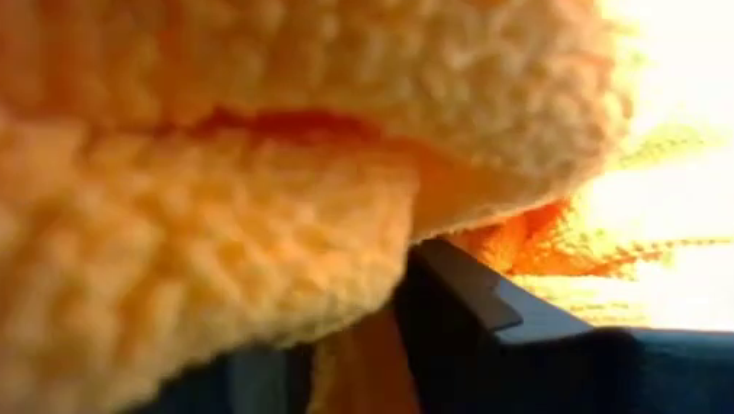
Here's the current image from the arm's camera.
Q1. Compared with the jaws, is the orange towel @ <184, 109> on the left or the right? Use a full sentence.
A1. To center on the orange towel @ <184, 109>, the arm must translate left.

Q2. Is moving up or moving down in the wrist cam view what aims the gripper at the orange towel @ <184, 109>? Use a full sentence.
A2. Judging by the wrist camera, the tool tip reaches alignment with the orange towel @ <184, 109> by moving up.

